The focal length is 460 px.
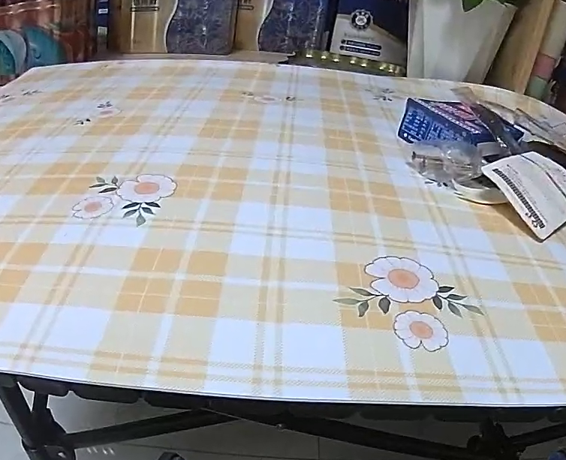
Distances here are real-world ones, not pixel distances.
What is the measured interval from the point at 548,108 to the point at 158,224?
2.241ft

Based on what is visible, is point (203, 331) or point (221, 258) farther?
point (221, 258)

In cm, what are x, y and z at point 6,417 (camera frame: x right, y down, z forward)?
(-50.3, 29.0, 65.9)

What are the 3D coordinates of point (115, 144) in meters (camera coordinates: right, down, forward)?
(-0.137, -0.074, 0.359)

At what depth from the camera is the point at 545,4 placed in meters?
0.573

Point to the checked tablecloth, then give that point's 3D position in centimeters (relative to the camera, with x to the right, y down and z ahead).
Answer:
(218,245), at (-3.5, 0.8, 24.9)

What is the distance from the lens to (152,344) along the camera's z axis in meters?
0.186

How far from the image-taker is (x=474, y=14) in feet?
2.004

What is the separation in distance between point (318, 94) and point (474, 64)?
1.059 ft

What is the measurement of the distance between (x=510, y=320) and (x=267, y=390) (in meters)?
0.136

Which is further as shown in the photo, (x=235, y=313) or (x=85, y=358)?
(x=235, y=313)

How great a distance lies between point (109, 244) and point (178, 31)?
68.0cm

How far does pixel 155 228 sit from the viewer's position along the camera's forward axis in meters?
0.259

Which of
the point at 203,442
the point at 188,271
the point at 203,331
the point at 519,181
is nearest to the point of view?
the point at 203,331

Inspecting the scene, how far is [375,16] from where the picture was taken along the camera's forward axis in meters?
0.862

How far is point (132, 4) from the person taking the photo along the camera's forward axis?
77.3 cm

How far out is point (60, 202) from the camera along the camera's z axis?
0.280 metres

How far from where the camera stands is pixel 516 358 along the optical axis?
194 millimetres
